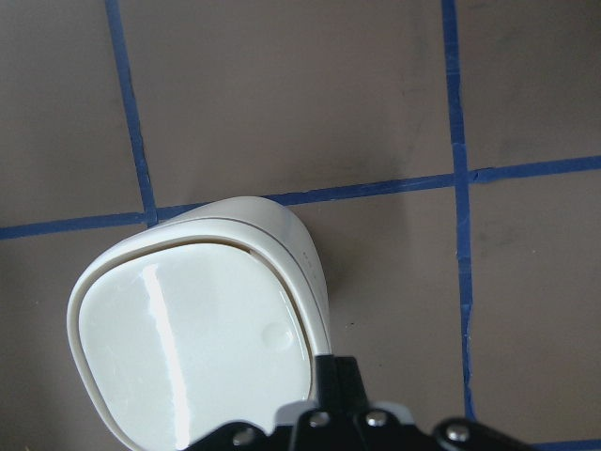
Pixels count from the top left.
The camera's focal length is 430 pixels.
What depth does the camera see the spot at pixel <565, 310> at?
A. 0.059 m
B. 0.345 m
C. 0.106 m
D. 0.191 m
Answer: B.
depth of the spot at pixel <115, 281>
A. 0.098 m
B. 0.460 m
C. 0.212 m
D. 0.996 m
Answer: C.
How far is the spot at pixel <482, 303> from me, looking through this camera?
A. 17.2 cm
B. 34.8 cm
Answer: B.
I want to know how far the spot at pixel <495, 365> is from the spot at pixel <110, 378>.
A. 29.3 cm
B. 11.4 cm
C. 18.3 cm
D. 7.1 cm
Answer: A.
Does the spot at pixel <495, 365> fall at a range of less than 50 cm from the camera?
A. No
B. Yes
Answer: B.
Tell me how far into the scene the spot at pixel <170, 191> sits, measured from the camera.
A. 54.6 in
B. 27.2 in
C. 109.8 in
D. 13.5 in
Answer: D.
